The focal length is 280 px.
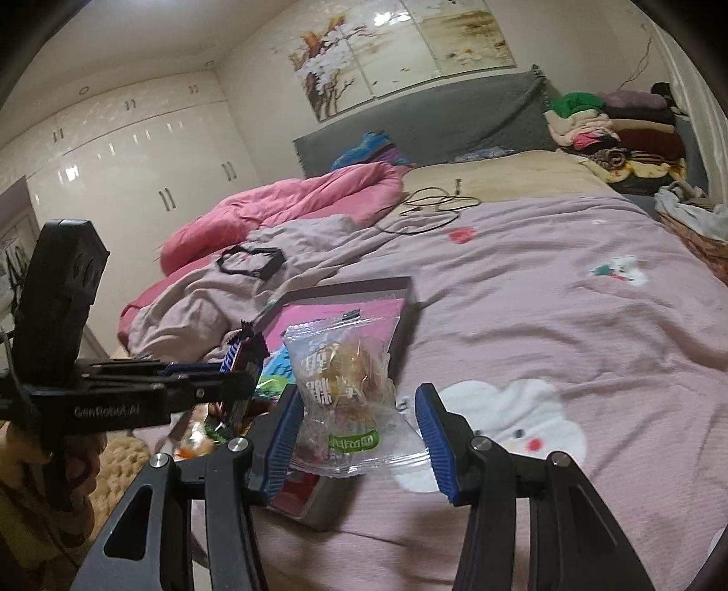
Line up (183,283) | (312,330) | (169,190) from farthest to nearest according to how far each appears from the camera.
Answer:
1. (169,190)
2. (183,283)
3. (312,330)

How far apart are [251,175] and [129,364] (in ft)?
10.240

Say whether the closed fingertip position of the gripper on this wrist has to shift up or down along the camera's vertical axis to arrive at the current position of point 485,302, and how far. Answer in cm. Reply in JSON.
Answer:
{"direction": "up", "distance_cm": 5.5}

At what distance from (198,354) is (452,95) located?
2129 mm

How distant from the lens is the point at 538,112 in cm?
119.0

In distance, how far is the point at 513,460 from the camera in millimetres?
63

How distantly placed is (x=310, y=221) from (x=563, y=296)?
0.671 metres

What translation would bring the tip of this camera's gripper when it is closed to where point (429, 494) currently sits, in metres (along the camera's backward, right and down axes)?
(-0.034, 0.047, 0.088)

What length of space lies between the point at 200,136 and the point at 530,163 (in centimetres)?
283.6

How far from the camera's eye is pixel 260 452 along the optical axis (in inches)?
2.88

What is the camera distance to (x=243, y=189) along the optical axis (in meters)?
2.538

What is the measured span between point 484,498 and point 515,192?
2.747 ft

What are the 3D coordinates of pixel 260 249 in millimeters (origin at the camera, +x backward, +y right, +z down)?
(-609, -235, -159)

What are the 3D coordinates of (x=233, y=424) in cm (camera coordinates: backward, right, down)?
(-15.9, -8.3, 7.0)

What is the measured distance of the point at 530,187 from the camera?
0.666 m

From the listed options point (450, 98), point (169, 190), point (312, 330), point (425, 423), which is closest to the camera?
point (425, 423)

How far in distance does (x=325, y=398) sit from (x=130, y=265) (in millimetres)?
2378

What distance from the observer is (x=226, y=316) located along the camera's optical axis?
47.0cm

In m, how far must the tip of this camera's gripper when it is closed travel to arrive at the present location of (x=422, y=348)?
0.166

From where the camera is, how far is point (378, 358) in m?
0.117

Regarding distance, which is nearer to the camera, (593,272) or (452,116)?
(593,272)

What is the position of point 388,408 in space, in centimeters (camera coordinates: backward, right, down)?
(-11.3, 1.2, 3.8)

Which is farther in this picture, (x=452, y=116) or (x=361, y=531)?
(x=452, y=116)

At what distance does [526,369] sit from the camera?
0.197 meters

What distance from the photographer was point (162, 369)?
0.159 m

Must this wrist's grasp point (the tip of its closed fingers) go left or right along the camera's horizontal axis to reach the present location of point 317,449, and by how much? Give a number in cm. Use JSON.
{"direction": "left", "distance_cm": 2.0}

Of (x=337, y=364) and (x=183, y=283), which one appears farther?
(x=183, y=283)
